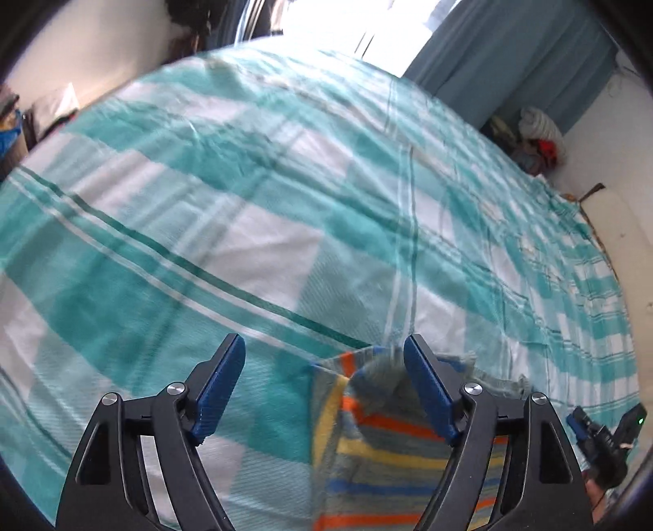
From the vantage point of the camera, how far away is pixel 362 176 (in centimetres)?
28.8

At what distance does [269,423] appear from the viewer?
0.426 ft

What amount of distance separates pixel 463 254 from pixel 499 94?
76.86 inches

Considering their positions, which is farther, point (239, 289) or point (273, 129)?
point (273, 129)

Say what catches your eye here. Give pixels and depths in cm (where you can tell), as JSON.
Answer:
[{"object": "teal curtain", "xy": [510, 58]}, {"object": "bed", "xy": [252, 246], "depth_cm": 18.5}, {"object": "striped garment", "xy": [380, 461], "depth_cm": 13.6}]

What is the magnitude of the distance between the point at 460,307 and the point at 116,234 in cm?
32.7

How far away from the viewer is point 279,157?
247mm

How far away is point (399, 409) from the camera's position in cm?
15.8

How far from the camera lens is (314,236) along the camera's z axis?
0.21 m

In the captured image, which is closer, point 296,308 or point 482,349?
point 296,308

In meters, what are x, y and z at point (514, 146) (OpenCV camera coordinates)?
(1.577, -1.031, 1.449)

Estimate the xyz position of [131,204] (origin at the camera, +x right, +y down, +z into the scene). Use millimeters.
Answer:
(-157, -55, 156)

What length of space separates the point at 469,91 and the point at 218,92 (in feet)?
6.33

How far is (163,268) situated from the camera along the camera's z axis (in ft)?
0.48

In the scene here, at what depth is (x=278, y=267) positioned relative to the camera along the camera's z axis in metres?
0.18

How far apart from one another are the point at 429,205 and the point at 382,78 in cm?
78.5

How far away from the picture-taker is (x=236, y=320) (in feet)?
0.51

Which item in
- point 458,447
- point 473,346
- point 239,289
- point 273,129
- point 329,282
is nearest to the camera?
point 458,447
